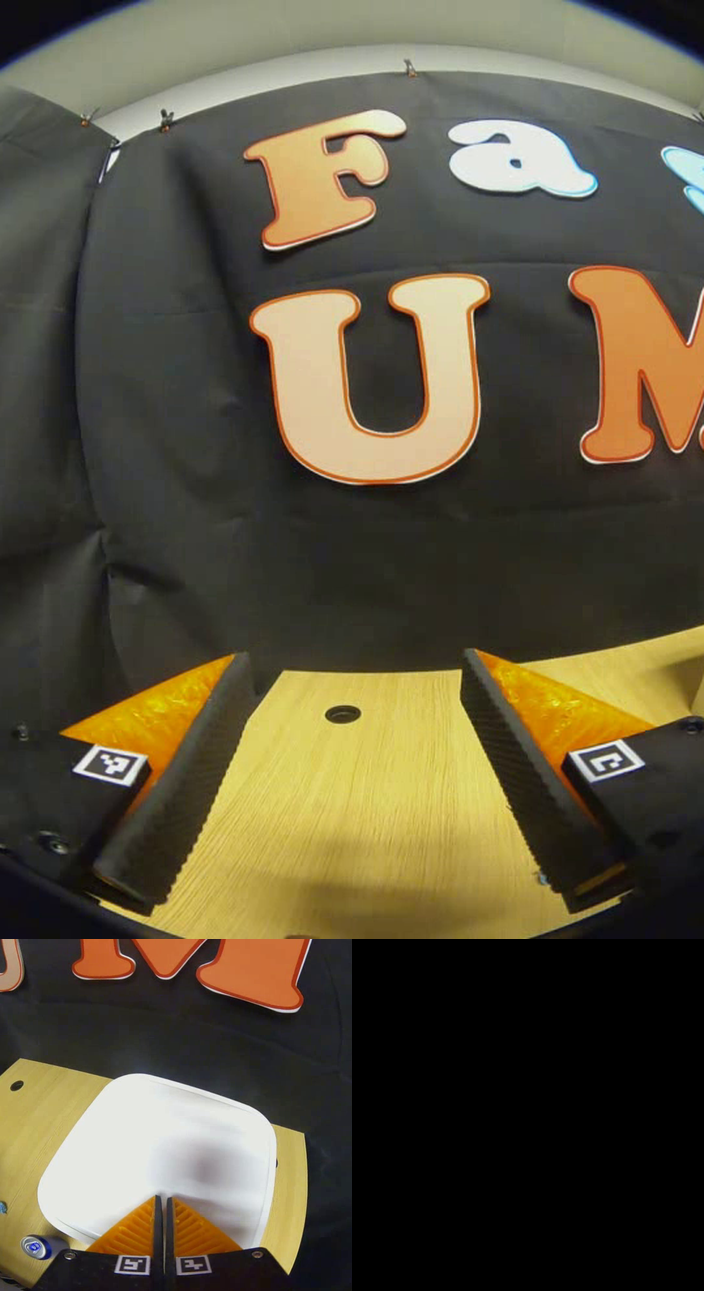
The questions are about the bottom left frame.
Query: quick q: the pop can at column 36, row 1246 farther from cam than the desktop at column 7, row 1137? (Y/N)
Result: N
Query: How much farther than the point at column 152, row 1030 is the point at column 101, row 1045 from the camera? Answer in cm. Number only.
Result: 7.8
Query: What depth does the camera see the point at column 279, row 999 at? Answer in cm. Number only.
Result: 20.2
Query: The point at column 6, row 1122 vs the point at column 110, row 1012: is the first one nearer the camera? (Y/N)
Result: N
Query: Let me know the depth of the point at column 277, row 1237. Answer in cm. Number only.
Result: 35.1
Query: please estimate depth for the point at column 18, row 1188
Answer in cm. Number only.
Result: 33.7
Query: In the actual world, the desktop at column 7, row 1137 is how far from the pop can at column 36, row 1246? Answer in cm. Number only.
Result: 36.6
